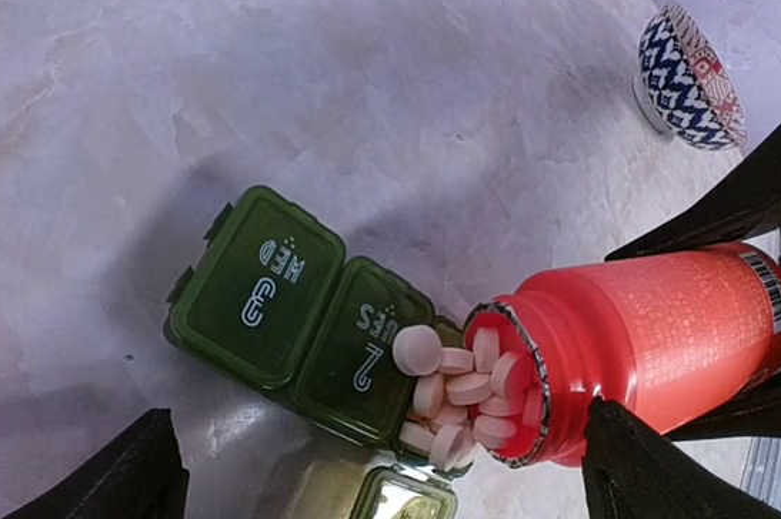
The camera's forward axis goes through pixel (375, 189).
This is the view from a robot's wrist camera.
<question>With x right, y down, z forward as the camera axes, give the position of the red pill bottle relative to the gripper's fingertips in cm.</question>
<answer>(6.5, -1.8, 0.4)</answer>
